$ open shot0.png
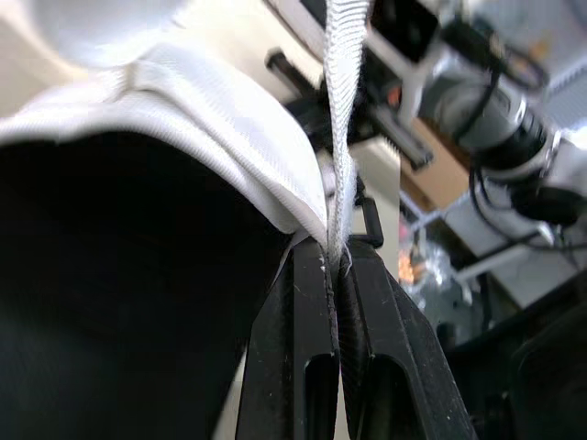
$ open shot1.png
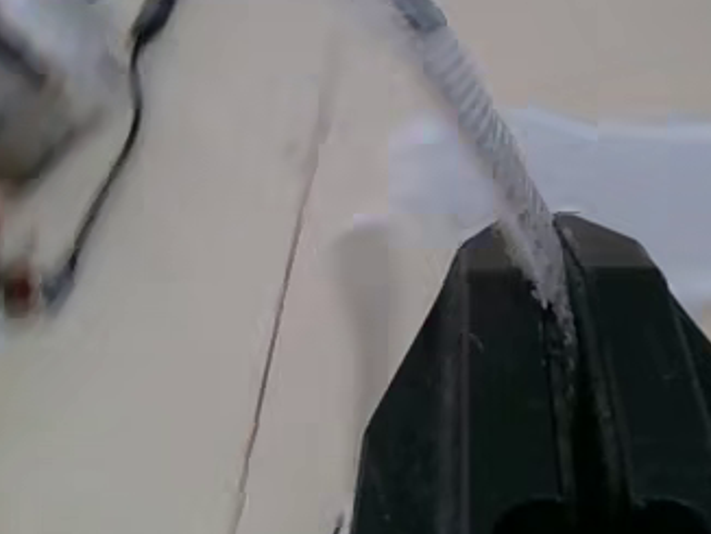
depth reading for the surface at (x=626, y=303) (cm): 7.1
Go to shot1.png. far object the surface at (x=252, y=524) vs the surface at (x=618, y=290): surface at (x=252, y=524)
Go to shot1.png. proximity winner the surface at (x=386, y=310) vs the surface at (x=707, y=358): surface at (x=707, y=358)
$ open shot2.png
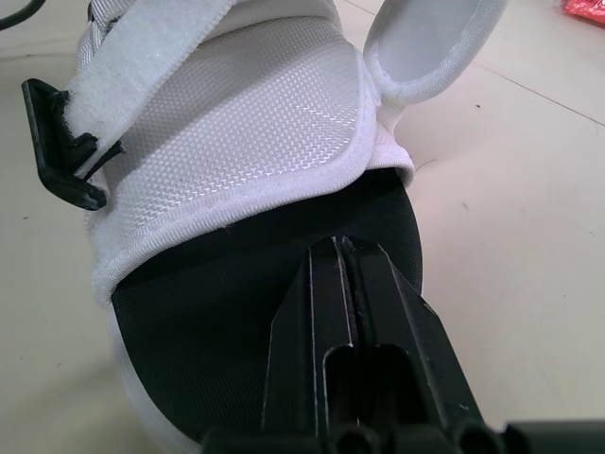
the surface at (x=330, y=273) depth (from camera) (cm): 7.7
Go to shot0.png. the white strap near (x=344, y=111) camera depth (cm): 7.5
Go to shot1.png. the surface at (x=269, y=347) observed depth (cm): 30.5
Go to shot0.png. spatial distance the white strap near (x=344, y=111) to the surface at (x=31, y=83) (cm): 14.0
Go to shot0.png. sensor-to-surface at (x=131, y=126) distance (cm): 8.7
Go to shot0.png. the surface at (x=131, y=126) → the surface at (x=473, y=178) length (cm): 34.1
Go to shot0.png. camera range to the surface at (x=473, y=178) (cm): 35.2
